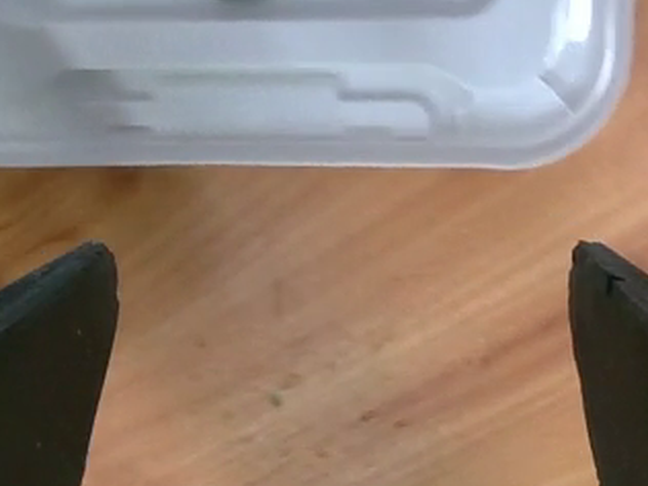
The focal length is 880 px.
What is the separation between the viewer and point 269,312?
29.0cm

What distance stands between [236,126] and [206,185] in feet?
0.072

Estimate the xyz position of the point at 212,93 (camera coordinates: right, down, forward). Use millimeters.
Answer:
(-34, -46, 268)

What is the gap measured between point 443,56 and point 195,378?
13.5 cm

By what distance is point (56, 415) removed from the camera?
125mm

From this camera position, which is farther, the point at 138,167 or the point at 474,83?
the point at 138,167

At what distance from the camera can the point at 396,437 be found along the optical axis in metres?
0.298

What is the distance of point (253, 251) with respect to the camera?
284mm

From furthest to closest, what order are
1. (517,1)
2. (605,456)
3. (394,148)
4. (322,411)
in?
(322,411) > (394,148) > (517,1) > (605,456)

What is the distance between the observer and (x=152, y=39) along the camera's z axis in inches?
10.46

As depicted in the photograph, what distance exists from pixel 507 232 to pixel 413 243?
0.096ft

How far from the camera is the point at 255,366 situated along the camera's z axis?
0.297 metres

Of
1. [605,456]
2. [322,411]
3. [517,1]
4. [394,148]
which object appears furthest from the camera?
[322,411]

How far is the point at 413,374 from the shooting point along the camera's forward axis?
0.289 m

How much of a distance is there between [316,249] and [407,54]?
6.8 cm

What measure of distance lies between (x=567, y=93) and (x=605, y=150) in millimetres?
21

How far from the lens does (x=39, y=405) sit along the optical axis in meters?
0.119

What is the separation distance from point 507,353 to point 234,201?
99 millimetres

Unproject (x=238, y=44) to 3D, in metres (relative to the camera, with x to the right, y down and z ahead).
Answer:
(-0.025, -0.060, 0.262)

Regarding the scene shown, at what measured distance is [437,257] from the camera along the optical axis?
27.5 cm

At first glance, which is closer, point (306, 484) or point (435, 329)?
point (435, 329)

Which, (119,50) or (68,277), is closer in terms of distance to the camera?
(68,277)

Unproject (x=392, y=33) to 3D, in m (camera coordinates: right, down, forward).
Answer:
(0.020, -0.062, 0.254)
